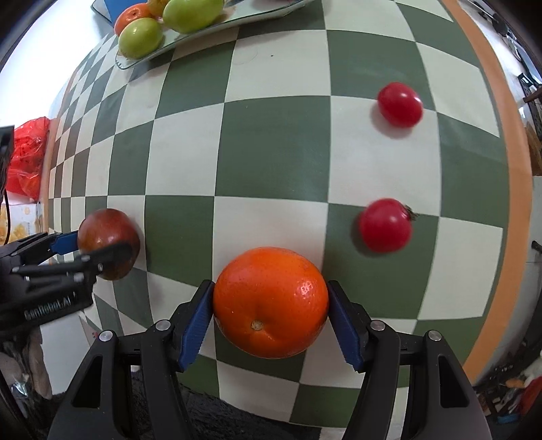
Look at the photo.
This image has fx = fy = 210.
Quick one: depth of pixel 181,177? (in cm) 15.6
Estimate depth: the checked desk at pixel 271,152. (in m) 0.133
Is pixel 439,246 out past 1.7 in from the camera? yes
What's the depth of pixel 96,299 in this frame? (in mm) 232
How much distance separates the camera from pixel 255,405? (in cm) 16.2
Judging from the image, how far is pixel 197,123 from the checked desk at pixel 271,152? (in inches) 2.8
